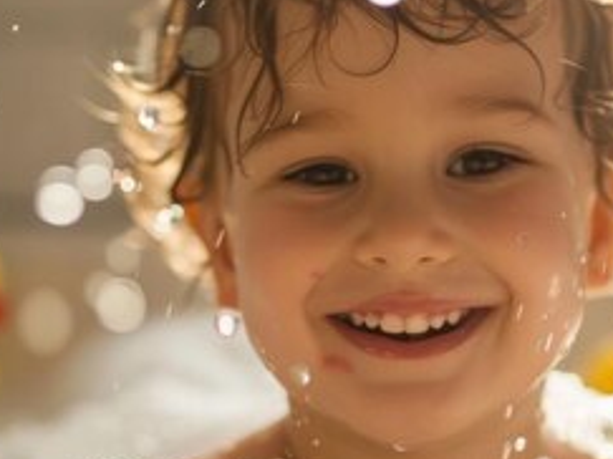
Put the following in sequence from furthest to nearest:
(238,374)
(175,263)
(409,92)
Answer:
(238,374), (175,263), (409,92)

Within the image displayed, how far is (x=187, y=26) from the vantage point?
141 centimetres

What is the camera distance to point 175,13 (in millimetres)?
1479

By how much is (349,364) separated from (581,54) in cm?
27

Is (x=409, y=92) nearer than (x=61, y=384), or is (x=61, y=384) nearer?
(x=409, y=92)

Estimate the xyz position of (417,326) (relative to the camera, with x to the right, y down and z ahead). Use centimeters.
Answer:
(7, 6, 121)

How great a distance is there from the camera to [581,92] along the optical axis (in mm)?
1291

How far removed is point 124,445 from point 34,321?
0.47 metres

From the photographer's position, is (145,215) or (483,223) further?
(145,215)

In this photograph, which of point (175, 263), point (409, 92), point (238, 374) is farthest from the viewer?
point (238, 374)

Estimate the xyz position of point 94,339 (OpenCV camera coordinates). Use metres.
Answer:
(-0.25, 0.13, 2.29)

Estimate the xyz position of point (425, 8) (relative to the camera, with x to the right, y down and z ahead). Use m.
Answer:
(0.07, -0.14, 1.20)

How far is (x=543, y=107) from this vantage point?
1.24 metres

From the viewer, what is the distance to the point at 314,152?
1.22 m

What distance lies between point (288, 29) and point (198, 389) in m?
0.95

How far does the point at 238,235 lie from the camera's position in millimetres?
1288

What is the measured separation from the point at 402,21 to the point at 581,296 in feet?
0.85

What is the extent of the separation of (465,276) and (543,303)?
8cm

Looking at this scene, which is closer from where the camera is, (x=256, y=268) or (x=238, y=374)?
(x=256, y=268)

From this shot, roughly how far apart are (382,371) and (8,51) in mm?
1393

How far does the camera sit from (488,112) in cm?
121

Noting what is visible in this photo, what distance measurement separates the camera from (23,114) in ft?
8.11

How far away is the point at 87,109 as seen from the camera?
7.99ft
